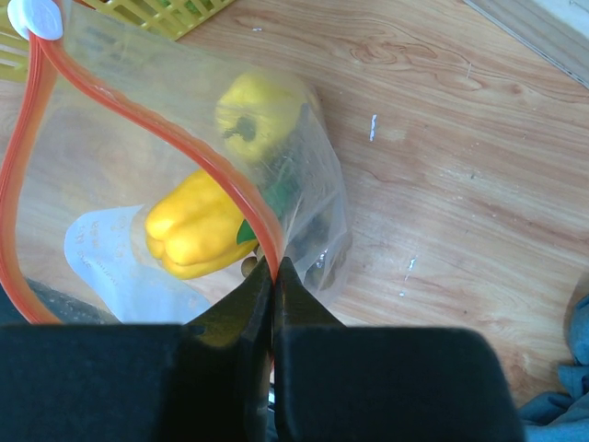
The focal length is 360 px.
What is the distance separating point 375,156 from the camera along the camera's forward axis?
1.177ft

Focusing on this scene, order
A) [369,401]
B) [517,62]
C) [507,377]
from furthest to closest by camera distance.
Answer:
[507,377]
[517,62]
[369,401]

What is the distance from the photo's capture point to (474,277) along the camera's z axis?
1.163 ft

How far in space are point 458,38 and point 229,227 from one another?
11.30 inches

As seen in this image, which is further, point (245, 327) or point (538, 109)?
point (538, 109)

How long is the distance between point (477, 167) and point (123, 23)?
342 mm

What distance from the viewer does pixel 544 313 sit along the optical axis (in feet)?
1.139

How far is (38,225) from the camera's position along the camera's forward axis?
0.422m

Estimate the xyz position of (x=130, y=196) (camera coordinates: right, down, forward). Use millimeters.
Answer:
(-181, -25, 400)

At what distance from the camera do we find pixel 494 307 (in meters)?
0.354

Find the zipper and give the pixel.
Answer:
(213, 169)

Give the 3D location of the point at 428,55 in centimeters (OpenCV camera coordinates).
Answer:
(13.2, -15.8, 34.4)

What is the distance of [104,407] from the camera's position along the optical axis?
0.095 feet

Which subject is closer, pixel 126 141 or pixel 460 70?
pixel 460 70

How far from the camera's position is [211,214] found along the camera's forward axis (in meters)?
0.236

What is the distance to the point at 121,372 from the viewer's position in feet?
0.101

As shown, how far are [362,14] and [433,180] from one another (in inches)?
7.03
